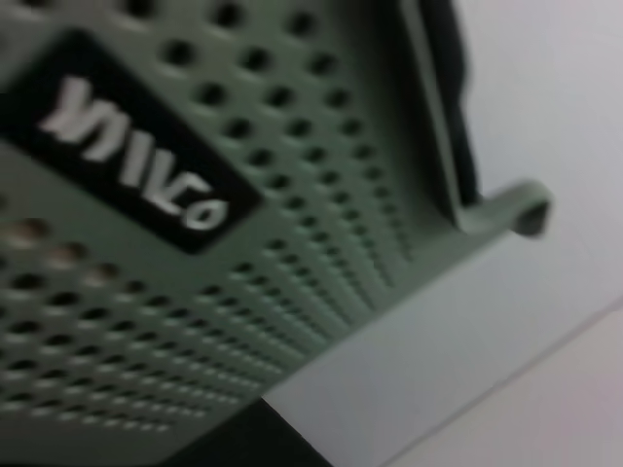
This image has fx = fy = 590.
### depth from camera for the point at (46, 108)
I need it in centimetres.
approximately 9.2 centimetres

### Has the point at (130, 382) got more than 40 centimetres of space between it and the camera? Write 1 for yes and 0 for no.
0

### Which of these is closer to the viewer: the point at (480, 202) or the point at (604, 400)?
the point at (480, 202)

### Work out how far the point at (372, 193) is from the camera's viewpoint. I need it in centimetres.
approximately 15.6 centimetres

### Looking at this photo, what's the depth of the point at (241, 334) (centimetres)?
approximately 17.8 centimetres

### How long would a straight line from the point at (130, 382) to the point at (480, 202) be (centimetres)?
approximately 12.3 centimetres

